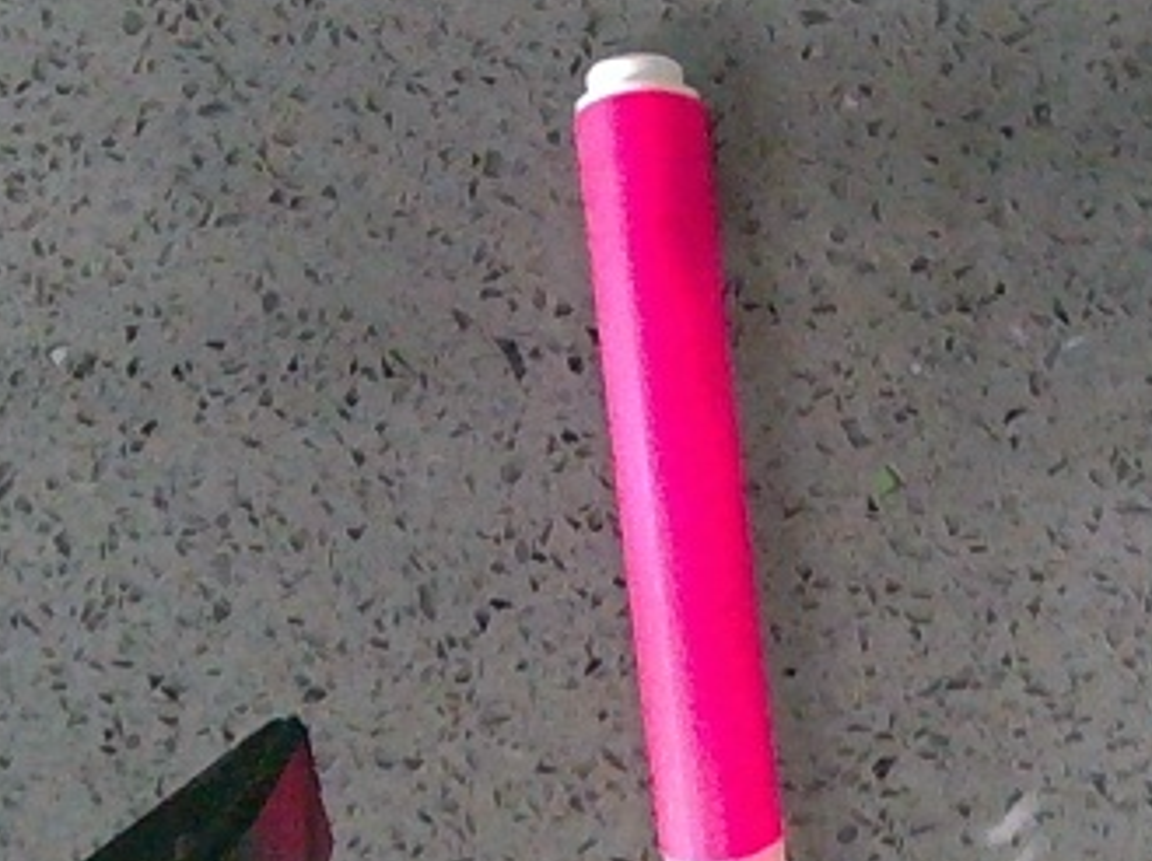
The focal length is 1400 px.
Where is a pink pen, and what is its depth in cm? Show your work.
Position in the image: (639, 124)
Endpoints: (633, 610), (754, 596)
Apparent size = √((754 - 633)² + (610 - 596)²) = 122 px
Actual size ≈ 1.4 cm
Depth = focal length · actual size / apparent size = 1400 · 1.4 / 122 = 16.1 cm
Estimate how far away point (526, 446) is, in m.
0.178
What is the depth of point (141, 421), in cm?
18.4
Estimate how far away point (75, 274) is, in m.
0.185
